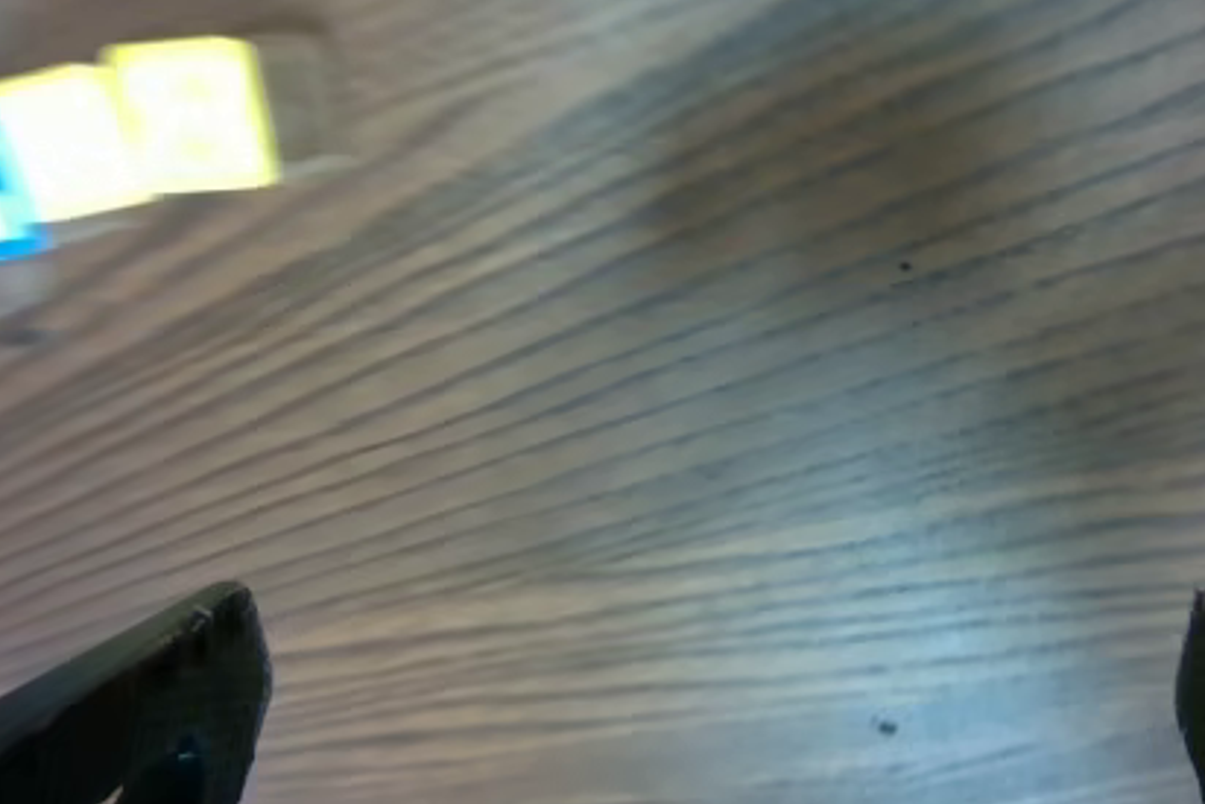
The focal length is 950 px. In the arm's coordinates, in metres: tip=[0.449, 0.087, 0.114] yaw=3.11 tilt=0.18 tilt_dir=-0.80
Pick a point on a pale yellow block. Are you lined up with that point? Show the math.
Pale yellow block: pixel (54, 109)
Where the gripper would land: (791, 284)
Offset right in the picture ≈ -0.151 m
Offset up in the picture ≈ 0.038 m
Picture right, in the arm's axes = (cos(yaw), sin(yaw)) = (cos(3.11), sin(3.11)) = (-1.000, 0.032)
Picture up, in the arm's axes = (-sin(yaw), cos(yaw)) = (-0.032, -1.000)
Move = offset right · picture right + offset up · picture up = -0.151 · (-1.000, 0.032) + 0.038 · (-0.032, -1.000) = (0.150, -0.043) m
New position = tip + move = (0.449, 0.087) + (0.150, -0.043) = (0.599, 0.044) m
Distance to move = √(0.150² + (-0.043)²) = 0.156 m
Lined up (within 0.02 m)? 0.156 ≥ 0.02, so no
